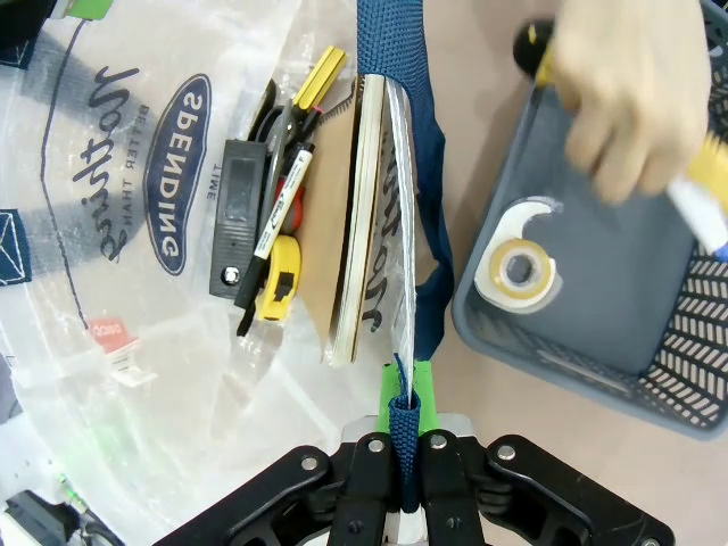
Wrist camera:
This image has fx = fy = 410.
Ranking the spot at (603, 497) and the spot at (245, 203) by distance from the camera, which comes out farther? the spot at (245, 203)
How far is it from the spot at (245, 203) over to the spot at (354, 43)? 0.181 meters
At what distance from the camera does the spot at (481, 424) appear? 0.340 meters
